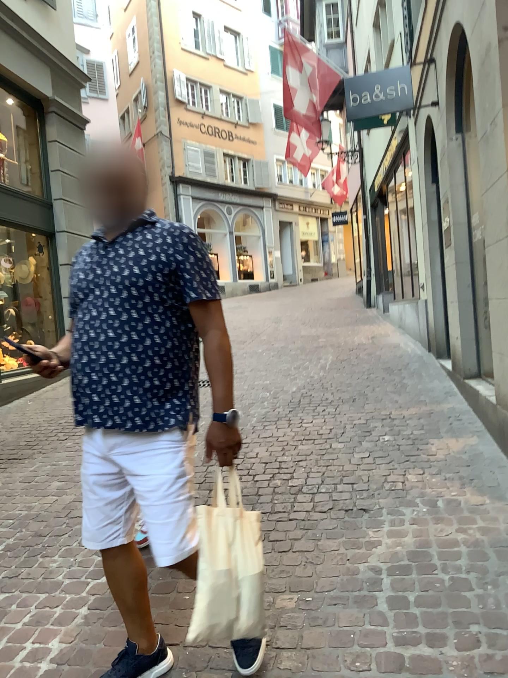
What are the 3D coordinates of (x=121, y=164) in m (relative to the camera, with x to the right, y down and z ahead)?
(-0.40, -0.51, 1.72)

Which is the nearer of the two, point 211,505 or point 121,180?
point 211,505

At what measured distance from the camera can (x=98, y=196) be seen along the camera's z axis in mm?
1770

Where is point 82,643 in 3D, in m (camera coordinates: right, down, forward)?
(-0.61, 1.12, 2.03)

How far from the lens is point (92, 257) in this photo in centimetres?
177

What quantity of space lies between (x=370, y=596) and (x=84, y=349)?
1393mm

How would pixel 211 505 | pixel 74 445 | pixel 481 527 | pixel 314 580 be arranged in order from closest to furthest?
pixel 211 505 < pixel 314 580 < pixel 481 527 < pixel 74 445

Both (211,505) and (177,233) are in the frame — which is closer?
(211,505)

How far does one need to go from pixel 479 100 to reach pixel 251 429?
276cm

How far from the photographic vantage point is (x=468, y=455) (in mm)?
3416

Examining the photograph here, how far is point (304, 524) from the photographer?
274cm

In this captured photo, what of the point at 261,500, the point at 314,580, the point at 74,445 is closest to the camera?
the point at 314,580

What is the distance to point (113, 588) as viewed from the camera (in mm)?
1805

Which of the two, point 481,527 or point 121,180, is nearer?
point 121,180

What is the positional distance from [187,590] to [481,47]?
10.2ft

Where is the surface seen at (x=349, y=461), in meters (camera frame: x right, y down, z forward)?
(0.60, 0.81, 3.53)

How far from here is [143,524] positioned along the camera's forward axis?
70.2 inches

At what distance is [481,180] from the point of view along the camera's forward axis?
131 inches

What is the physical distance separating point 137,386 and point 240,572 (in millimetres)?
578

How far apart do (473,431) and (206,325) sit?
279 centimetres

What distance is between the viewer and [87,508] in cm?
176

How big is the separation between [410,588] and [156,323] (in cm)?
141

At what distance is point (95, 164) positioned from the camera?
1778 mm
